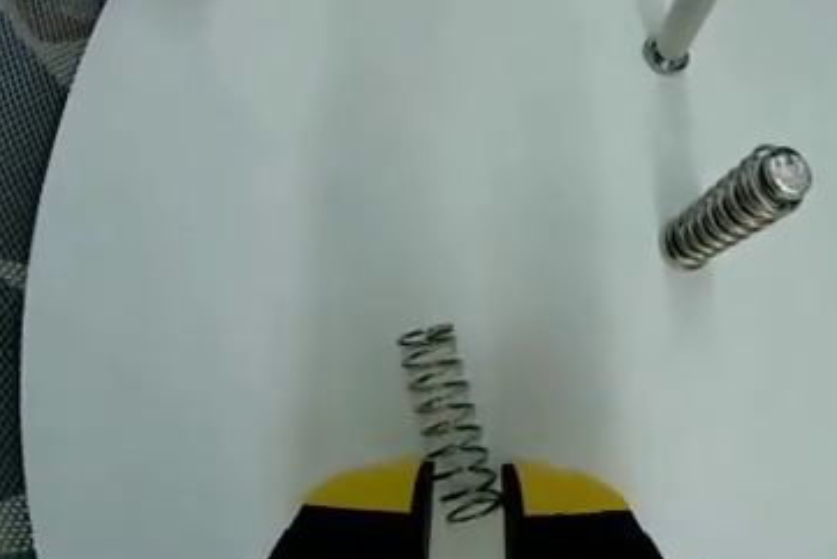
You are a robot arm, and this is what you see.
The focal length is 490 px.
How far from the camera would you say the thin coiled steel spring is? (in cm) A rough figure will do. Answer: Roughly 13 centimeters
